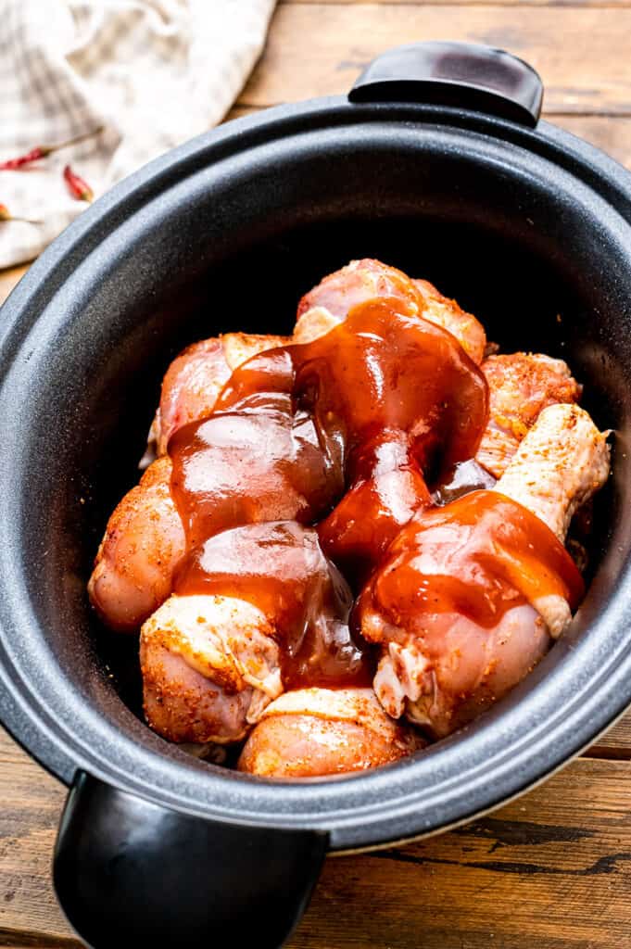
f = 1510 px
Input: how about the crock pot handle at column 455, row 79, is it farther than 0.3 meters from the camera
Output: Yes
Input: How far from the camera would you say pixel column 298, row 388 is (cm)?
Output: About 69.3 centimeters
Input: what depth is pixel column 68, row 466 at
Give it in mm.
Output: About 683 millimeters
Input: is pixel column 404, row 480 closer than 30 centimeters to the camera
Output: No
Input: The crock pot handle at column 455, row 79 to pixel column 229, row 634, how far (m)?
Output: About 0.287 meters
